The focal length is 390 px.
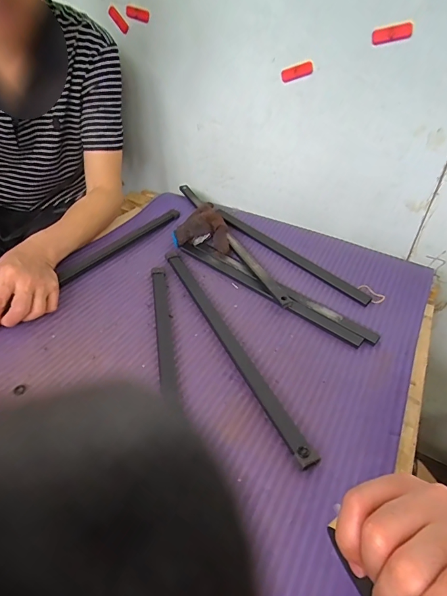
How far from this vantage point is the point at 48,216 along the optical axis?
0.96m

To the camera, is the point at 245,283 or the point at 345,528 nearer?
the point at 345,528

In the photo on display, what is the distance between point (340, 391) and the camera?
529 millimetres

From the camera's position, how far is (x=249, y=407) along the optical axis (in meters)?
0.49

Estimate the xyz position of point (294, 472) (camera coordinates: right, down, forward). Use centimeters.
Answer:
(7.7, 18.9, 42.0)

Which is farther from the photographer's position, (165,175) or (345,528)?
(165,175)

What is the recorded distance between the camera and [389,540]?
0.20 metres

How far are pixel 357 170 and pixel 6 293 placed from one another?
659mm

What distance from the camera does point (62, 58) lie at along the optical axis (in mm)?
734

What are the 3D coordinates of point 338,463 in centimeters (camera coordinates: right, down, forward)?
(12.7, 18.2, 42.9)

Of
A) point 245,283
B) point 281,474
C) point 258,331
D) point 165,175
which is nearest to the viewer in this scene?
point 281,474

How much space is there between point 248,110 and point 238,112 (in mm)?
24

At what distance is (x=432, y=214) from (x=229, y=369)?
51.2 cm

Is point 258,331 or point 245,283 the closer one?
point 258,331

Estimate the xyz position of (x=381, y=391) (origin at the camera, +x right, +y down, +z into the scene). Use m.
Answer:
(0.216, 0.128, 0.532)

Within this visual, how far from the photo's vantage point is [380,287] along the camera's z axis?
2.316ft

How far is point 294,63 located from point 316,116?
108 millimetres

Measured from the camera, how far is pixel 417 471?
822mm

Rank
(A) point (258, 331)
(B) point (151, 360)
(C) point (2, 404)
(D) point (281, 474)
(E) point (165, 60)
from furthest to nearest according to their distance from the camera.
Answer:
(E) point (165, 60), (A) point (258, 331), (B) point (151, 360), (C) point (2, 404), (D) point (281, 474)

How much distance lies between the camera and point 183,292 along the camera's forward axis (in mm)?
677

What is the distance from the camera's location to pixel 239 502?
391mm

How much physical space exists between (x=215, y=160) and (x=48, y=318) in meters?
0.57

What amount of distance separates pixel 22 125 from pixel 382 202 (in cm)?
75.6
